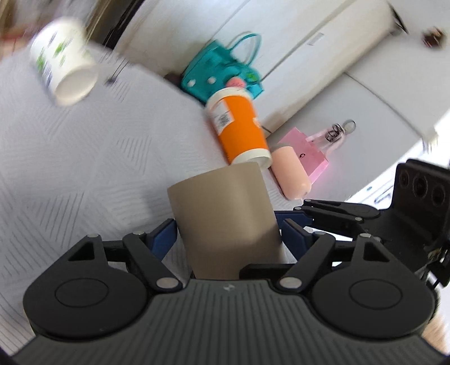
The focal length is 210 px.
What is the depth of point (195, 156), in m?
0.27
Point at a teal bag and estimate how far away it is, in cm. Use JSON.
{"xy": [222, 73], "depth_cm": 73.1}
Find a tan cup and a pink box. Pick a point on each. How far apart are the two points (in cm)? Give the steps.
Tan cup: at (225, 216), depth ≈ 12.0 cm
Pink box: at (309, 154), depth ≈ 97.3 cm
Offset across the image ≈ 42.1 cm
Depth offset = 97.3 - 12.0 = 85.3 cm
Distance = √(offset across the image² + depth offset²) = √(42.1² + 85.3²) = 95.1 cm
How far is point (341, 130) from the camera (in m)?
0.91
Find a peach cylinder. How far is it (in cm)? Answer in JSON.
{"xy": [291, 173], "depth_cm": 39.6}
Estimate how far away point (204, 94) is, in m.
0.80
